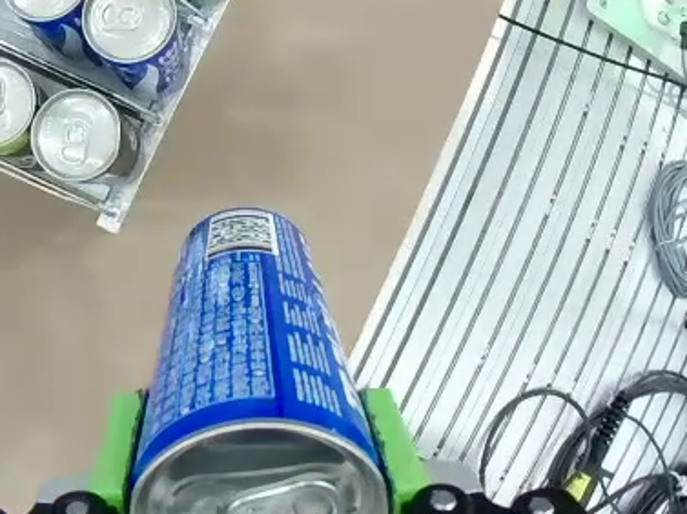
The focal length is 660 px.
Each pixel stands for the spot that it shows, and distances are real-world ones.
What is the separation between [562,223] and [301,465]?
62.0 cm

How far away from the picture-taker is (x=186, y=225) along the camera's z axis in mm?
473

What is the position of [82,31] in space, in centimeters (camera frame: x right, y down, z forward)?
(-15.1, -13.2, 34.7)

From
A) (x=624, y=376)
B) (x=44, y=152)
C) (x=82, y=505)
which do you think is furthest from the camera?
(x=624, y=376)

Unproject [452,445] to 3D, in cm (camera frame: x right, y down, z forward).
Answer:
(11.9, 19.9, 67.3)

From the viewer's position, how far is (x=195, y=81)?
46.5 cm

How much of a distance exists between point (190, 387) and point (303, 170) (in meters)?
0.377

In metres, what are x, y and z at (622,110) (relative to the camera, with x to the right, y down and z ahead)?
(0.320, -0.160, 0.687)

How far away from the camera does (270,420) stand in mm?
109

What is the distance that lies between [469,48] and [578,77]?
0.231 metres

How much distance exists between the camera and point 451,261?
2.152 feet

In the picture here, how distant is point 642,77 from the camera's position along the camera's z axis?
0.689m

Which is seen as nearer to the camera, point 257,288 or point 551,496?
point 551,496

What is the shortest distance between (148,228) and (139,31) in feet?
0.591

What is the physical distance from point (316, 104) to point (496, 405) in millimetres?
383

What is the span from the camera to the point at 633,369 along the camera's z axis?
2.352ft

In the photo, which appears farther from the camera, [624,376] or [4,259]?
[624,376]

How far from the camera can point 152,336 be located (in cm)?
47.5

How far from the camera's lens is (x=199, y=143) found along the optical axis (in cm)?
47.0

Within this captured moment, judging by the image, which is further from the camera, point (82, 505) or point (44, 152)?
point (44, 152)

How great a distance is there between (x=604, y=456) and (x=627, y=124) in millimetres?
369

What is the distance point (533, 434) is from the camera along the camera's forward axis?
694mm

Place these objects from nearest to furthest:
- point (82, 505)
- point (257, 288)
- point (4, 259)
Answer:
point (82, 505), point (257, 288), point (4, 259)
